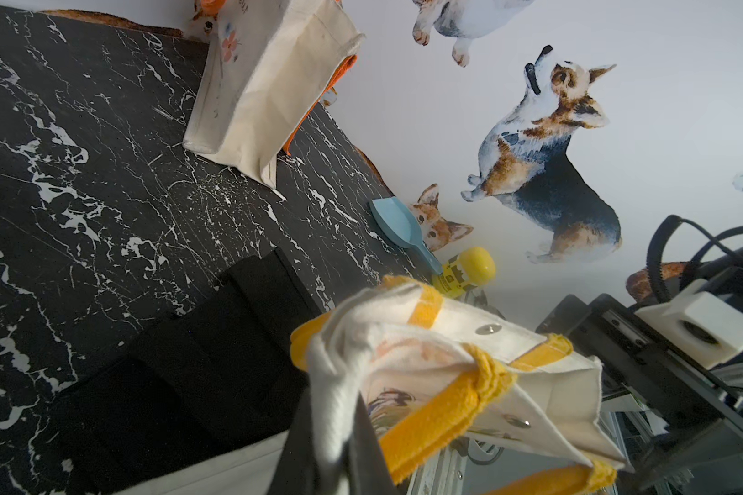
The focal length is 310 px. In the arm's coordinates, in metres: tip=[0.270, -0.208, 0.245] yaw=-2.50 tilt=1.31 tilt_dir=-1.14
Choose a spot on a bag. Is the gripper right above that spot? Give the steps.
Bag: pixel (286, 39)
Going straight down, the gripper lands at: (137, 484)
Error right in the image ≈ -0.037 m (measured in the arm's xy plane; from this camera angle, the point appears right of the landing spot)
Error up in the image ≈ 0.365 m
Image right, in the arm's axes = (cos(yaw), sin(yaw)) = (cos(-2.50), sin(-2.50)) = (-0.801, -0.598)
Image up, in the arm's axes = (-sin(yaw), cos(yaw)) = (0.598, -0.801)
Move = error right × image right + error up × image up = -0.037 × (-0.801, -0.598) + 0.365 × (0.598, -0.801) = (0.248, -0.270) m
New position = tip + move = (0.270, -0.208) + (0.248, -0.270) = (0.518, -0.478) m
Distance to move = √(0.248² + (-0.270)²) = 0.367 m
Lined up (within 0.02 m)? 0.367 ≥ 0.02, so no
